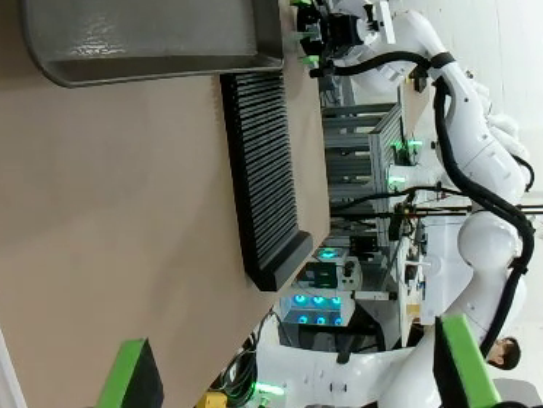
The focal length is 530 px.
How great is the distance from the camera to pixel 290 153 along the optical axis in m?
0.88

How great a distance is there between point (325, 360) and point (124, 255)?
0.64m

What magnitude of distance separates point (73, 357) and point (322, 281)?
272.7 centimetres

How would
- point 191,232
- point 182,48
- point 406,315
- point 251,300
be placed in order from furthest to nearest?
1. point 406,315
2. point 251,300
3. point 191,232
4. point 182,48

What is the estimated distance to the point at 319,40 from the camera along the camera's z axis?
2.877 ft

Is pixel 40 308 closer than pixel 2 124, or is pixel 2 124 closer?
pixel 2 124

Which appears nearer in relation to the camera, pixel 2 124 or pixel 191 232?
pixel 2 124

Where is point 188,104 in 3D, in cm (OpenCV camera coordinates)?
(-10.1, -12.0, 62.6)

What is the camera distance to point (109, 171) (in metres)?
0.49

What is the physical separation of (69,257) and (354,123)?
2.72 m

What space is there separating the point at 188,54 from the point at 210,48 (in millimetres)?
46

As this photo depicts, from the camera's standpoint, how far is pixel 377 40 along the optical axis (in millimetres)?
929

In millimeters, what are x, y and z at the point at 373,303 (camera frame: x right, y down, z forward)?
(594, 584, 3014)

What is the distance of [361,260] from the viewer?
309.3 centimetres

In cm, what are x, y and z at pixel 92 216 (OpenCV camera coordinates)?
(-16.6, 1.2, 47.0)

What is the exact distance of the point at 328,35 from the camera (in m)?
0.89

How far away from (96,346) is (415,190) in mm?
2407

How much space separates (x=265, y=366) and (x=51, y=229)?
0.72 metres

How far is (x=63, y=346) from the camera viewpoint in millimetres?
429

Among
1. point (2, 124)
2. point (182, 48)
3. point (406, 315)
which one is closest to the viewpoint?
point (2, 124)

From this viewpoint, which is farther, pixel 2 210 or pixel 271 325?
pixel 271 325

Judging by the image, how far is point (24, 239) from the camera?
393 millimetres

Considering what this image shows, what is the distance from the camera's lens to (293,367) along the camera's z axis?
1.04 m
